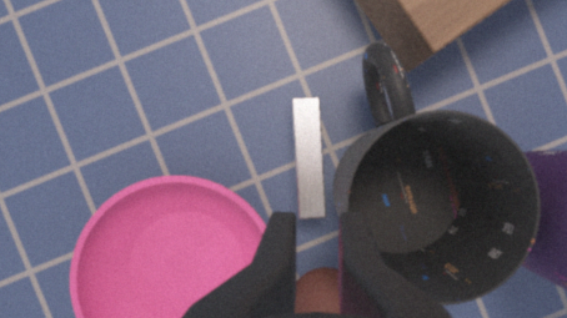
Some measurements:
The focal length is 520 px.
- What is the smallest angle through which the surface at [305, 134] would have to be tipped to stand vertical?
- 90°
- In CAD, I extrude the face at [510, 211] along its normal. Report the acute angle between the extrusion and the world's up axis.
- 90°
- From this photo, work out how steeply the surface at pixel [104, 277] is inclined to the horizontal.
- 45°
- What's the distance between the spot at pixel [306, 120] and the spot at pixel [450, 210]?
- 98 mm
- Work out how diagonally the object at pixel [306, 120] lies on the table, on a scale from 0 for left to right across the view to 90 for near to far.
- 87°
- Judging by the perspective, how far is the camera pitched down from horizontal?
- 88°
